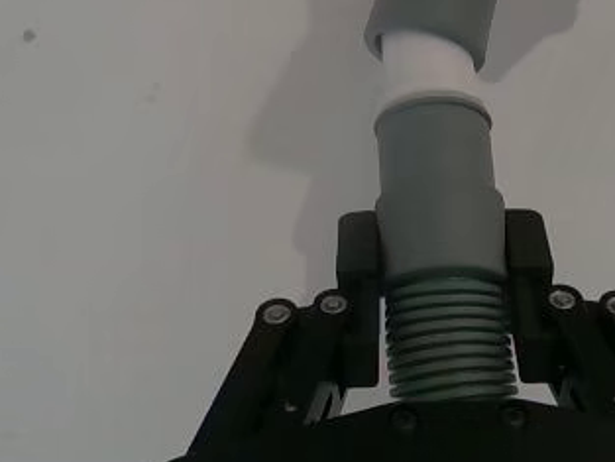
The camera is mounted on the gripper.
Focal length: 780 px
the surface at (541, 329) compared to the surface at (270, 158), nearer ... the surface at (541, 329)
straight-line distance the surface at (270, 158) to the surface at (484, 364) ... 14.4 cm
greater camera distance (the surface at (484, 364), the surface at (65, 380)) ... the surface at (65, 380)
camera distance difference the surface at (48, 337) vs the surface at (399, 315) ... 12.4 cm
